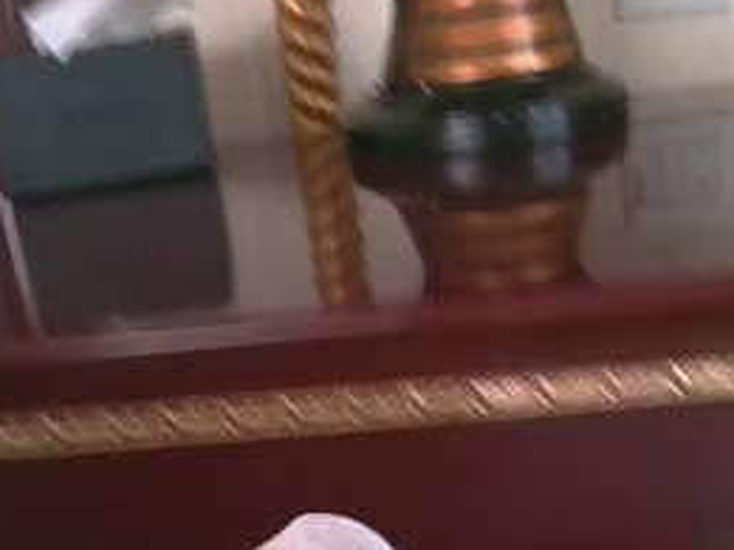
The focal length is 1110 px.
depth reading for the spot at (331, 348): 43.4 centimeters
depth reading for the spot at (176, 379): 44.2 centimeters
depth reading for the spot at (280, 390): 44.0 centimeters
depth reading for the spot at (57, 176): 76.8 centimeters
